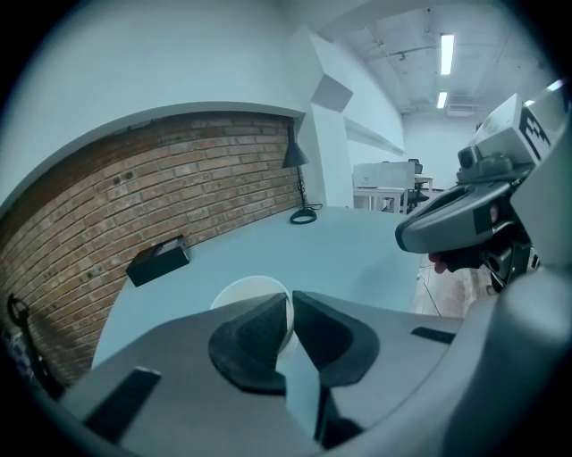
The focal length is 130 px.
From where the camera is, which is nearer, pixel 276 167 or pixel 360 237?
pixel 360 237

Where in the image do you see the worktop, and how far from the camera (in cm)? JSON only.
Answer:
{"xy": [357, 250], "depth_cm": 38.3}

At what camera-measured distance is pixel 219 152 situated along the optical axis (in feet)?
2.078

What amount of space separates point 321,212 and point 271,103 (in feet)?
2.341

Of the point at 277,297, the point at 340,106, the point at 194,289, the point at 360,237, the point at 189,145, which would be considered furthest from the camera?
the point at 340,106

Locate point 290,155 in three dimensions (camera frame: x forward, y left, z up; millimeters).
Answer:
(600, -16, 339)

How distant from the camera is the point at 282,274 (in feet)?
1.150

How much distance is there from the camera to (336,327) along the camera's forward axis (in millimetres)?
60

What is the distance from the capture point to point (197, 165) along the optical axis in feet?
1.904

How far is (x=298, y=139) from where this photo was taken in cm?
91.4

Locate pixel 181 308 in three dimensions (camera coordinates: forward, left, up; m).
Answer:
(0.264, 0.273, -0.212)

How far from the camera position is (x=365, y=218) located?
59.2 cm

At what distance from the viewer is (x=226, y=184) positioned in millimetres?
695

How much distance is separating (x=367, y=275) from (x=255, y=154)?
2.735ft

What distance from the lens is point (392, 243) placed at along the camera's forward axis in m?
0.370

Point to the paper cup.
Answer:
[246, 295]

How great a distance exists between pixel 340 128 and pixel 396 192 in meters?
0.758

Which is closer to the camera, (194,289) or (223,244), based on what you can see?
(194,289)

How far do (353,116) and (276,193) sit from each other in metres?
1.293
